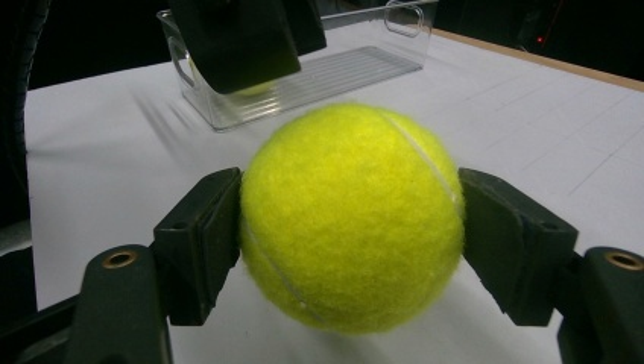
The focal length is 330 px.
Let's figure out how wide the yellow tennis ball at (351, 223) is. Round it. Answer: 5 cm wide.
